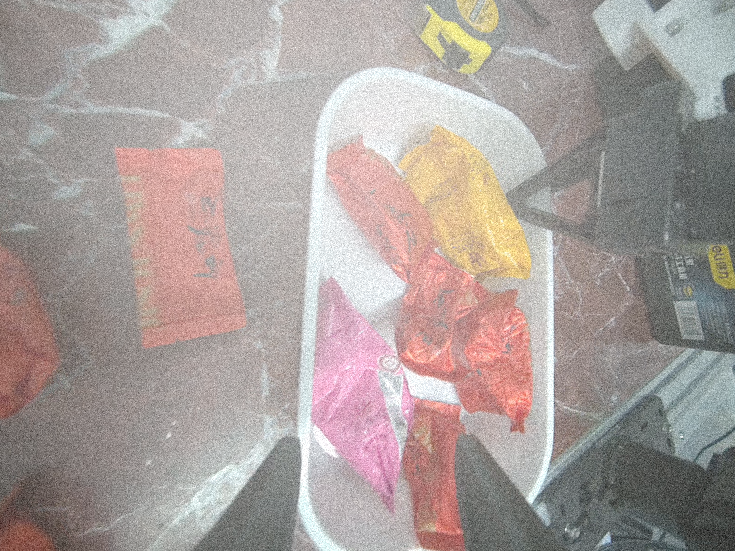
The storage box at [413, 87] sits 7.0 inches from the gripper's fingertips.
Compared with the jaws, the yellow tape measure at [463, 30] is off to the right.
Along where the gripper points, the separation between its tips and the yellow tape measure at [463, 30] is 9.8 inches.
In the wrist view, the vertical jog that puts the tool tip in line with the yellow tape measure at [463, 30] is 5.5 inches up.
